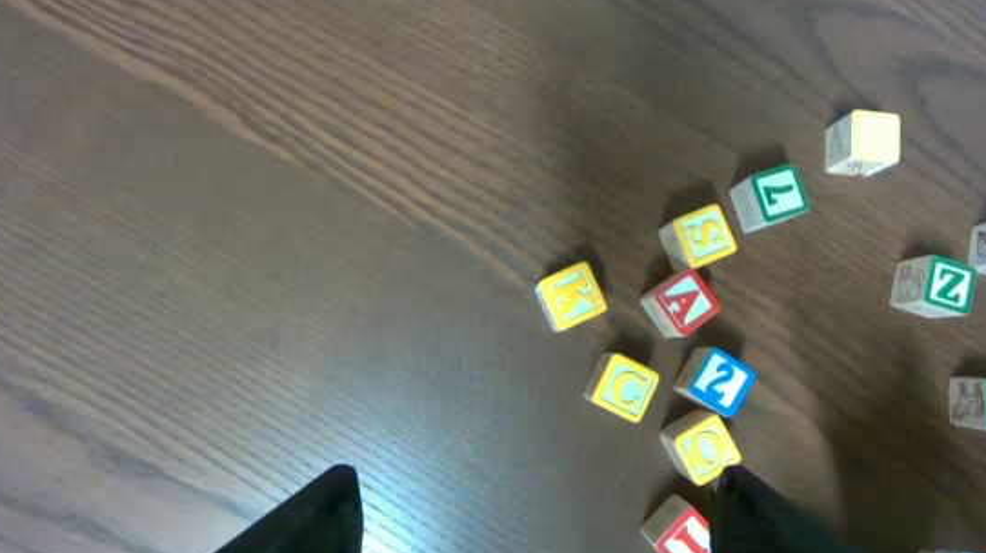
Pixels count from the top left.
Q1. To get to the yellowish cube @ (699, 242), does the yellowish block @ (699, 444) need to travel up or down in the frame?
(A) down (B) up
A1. (B)

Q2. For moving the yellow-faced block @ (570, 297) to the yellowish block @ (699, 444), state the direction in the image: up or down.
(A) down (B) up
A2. (A)

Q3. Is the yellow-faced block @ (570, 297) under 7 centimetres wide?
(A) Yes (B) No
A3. (A)

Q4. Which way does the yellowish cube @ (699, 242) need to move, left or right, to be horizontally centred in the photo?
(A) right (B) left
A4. (B)

